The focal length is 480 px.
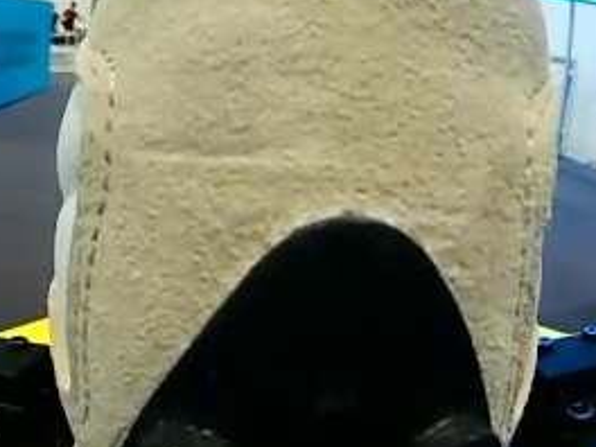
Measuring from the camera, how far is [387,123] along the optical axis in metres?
0.052

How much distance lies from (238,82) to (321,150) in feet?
0.039

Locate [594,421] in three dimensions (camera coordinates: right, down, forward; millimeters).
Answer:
(45, 33, 60)

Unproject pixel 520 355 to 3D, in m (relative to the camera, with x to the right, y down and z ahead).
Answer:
(0.031, 0.020, 0.060)

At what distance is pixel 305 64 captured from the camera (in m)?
0.051

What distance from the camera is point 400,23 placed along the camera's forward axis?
0.169ft

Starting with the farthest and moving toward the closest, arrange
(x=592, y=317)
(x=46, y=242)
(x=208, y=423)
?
(x=46, y=242)
(x=592, y=317)
(x=208, y=423)

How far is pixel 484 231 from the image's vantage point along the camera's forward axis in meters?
0.056

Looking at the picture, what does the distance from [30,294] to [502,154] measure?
0.548ft

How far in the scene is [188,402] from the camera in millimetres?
49

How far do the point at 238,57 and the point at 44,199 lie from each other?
0.789ft

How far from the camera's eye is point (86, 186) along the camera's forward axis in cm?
5.3

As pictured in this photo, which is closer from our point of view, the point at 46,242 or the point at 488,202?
the point at 488,202

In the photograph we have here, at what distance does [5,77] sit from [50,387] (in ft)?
1.783

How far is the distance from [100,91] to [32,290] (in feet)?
0.464

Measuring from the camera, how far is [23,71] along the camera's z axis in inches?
20.88

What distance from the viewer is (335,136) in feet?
0.171

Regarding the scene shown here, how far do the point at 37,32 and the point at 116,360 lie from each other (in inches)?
26.56

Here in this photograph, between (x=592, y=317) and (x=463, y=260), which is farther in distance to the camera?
(x=592, y=317)

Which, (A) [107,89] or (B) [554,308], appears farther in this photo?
(B) [554,308]

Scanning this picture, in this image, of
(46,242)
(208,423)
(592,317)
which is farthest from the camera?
(46,242)

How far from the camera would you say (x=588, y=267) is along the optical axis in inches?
8.54

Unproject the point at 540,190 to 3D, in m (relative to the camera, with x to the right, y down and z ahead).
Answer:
(0.032, -0.003, 0.058)
